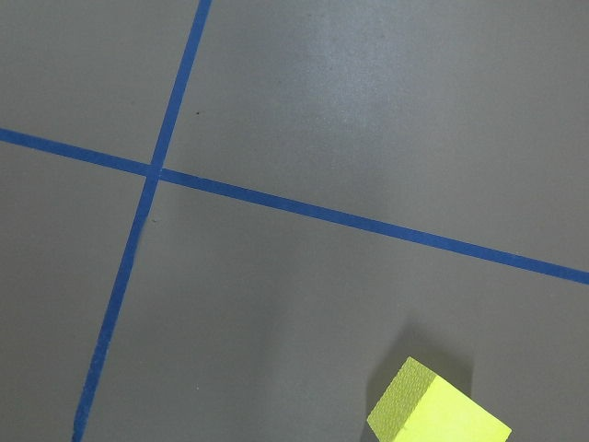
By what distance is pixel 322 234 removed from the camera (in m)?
0.325

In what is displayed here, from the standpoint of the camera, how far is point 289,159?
33.4cm

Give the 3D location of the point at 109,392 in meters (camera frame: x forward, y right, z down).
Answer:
(0.305, -0.134, 0.125)

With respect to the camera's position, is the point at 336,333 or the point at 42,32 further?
the point at 42,32

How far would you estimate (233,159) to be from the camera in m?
0.334

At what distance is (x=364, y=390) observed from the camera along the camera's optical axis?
0.307 metres

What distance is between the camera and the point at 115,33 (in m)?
0.350

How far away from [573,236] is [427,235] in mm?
114

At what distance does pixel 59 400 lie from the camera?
304mm

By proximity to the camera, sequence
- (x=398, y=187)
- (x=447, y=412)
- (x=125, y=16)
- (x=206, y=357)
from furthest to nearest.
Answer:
(x=125, y=16) → (x=398, y=187) → (x=206, y=357) → (x=447, y=412)

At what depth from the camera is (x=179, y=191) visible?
0.330 meters

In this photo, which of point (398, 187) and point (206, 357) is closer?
point (206, 357)

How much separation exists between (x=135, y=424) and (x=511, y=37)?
42.2cm

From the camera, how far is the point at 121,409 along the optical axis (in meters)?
0.303

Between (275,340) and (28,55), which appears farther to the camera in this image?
(28,55)

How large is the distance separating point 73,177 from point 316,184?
19.0 cm

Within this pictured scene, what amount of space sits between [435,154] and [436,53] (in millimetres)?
86

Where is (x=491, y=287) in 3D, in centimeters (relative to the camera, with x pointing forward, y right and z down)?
(32.0, 14.9, 5.2)

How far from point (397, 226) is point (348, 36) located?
0.163m

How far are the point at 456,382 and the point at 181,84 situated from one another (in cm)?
31.2

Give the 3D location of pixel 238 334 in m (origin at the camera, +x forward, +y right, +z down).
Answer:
(0.313, -0.041, 0.085)

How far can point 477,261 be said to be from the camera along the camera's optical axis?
1.060 ft

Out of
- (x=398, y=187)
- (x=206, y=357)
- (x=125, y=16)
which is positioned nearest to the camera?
(x=206, y=357)
